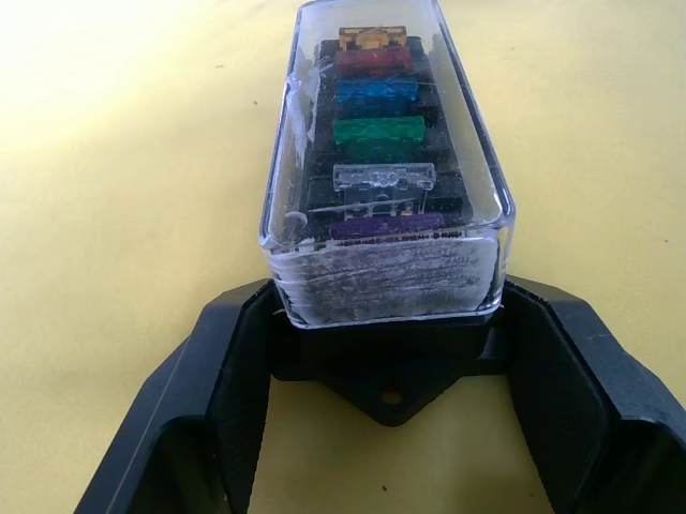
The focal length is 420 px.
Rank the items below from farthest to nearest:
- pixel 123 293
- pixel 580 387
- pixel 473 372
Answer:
pixel 123 293
pixel 473 372
pixel 580 387

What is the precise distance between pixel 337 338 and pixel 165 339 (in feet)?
0.17

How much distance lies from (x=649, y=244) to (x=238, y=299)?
10.6 cm

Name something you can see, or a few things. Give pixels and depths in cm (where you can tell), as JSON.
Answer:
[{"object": "clear cover", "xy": [386, 161]}, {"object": "small fuses", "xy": [377, 130], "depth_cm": 9.7}]

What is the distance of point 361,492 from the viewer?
0.272ft

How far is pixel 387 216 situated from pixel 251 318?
2.9cm

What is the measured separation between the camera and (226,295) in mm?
83

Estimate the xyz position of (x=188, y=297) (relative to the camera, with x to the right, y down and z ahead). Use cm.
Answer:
(-4.2, 1.1, 11.6)

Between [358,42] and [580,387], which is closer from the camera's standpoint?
[580,387]

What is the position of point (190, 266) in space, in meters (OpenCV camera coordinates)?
(-0.044, 0.003, 0.122)

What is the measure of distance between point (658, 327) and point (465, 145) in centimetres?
6.3

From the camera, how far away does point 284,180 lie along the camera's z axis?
82 mm

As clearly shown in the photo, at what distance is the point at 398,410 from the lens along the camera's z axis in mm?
82

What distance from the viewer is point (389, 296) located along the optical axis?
0.07 meters

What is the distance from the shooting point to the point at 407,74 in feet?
0.36

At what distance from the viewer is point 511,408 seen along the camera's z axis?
8.9 cm

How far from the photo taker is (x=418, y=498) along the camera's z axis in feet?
0.27

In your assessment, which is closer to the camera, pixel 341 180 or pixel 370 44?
pixel 341 180
